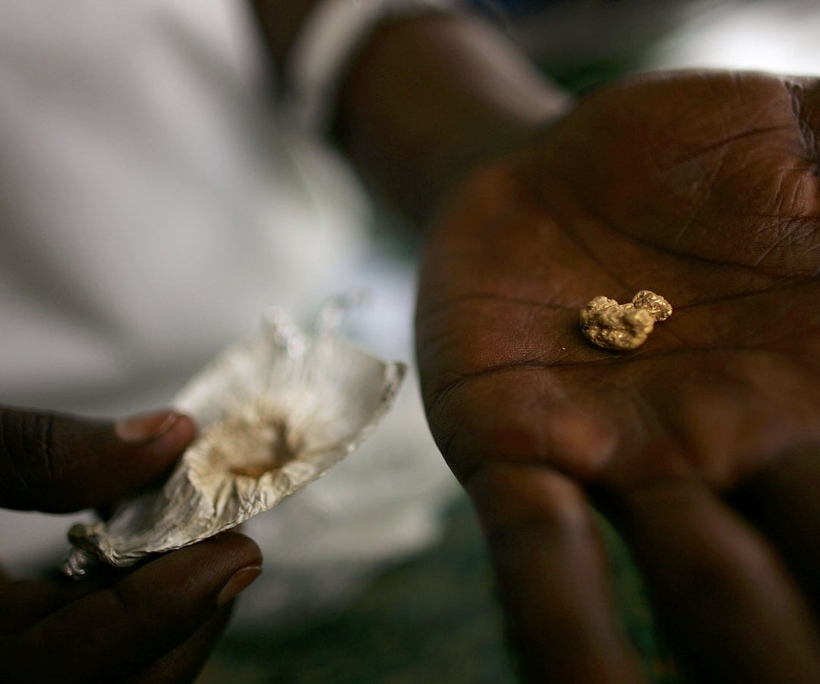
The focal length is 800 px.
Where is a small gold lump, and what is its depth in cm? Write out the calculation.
Position in the image: (623, 320)
Opposite edges: (581, 330), (670, 308)
Span in pixels = √((670 − 581)² + (330 − 308)²) = 92 px
Real span ≈ 1.7 cm
Distance = focal length × real span ÷ span in pixels = 800 × 1.7 ÷ 92 = 14.8 cm
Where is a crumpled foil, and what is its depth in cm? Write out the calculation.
Position in the image: (250, 437)
Opposite edges: (70, 574), (361, 350)
Span in pixels = √((361 − 70)² + (574 − 350)²) = 367 px
Real span ≈ 7.9 cm
Distance = focal length × real span ÷ span in pixels = 800 × 7.9 ÷ 367 = 17.2 cm
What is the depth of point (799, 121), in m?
0.160
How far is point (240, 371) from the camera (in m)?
0.195
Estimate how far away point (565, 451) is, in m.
0.130
